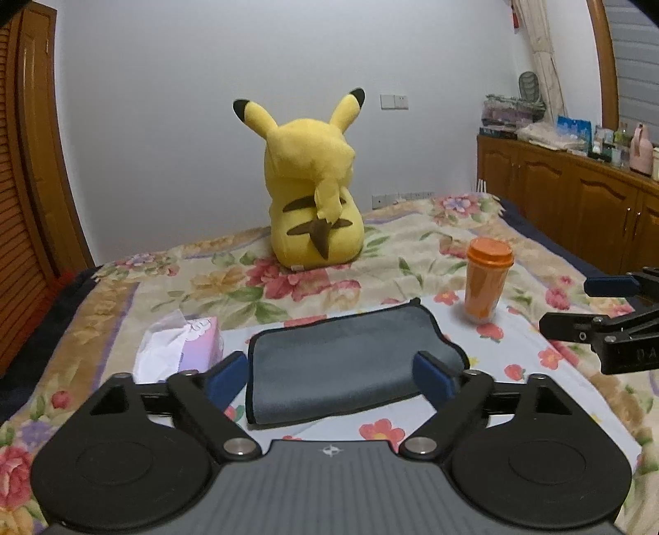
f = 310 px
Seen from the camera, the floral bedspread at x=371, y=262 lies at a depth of 74.9 centimeters.
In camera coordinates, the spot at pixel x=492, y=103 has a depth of 148.9 centimeters.
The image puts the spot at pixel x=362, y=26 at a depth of 126.5 centimeters.
